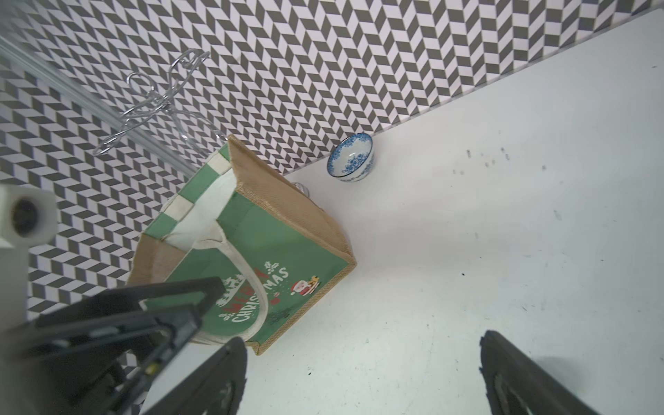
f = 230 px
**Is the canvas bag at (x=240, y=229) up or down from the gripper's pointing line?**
Down.

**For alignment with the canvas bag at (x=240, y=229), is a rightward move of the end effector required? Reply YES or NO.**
NO.

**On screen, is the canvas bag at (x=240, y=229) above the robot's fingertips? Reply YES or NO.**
YES.

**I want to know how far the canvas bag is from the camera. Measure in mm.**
296 mm.

